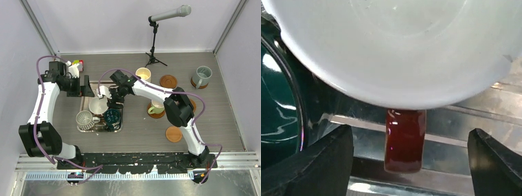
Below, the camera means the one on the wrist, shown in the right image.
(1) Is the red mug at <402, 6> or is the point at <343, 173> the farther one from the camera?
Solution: The red mug at <402, 6>.
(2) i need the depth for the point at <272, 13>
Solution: 10.6cm.
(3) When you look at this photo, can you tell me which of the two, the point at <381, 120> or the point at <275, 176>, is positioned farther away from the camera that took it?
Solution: The point at <381, 120>.
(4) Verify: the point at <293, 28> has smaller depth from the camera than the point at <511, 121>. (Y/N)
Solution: Y.
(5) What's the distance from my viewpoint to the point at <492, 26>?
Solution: 12.0cm.
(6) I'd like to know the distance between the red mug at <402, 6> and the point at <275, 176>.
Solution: 13.1cm.
